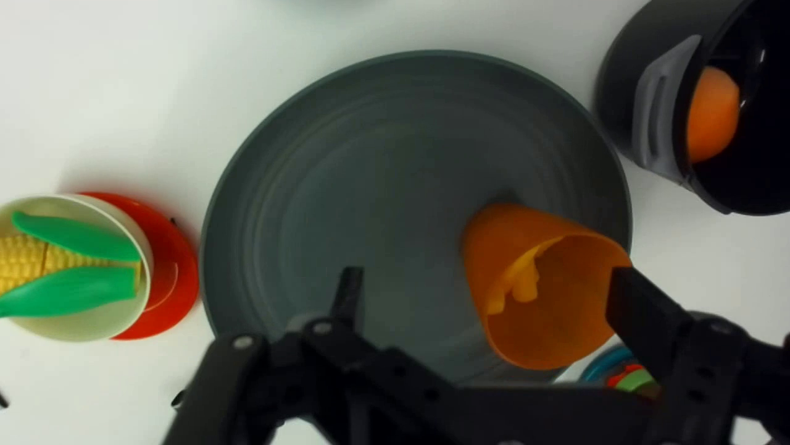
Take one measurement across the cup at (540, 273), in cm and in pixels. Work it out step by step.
Real size ≈ 7.8 cm
Edge pixels: (516, 365), (556, 216)
Size in the image = √((556 − 516)² + (365 − 216)²) = 154 px
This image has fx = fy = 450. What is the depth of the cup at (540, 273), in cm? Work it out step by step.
Depth = focal length × real size / size in the image = 450 × 7.8 / 154 = 22.8 cm
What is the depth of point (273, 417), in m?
0.11
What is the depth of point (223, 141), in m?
0.25
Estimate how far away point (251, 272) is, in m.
0.28
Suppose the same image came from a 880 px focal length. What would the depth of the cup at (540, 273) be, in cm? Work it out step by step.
Depth = focal length × real size / size in the image = 880 × 7.8 / 154 = 44.6 cm
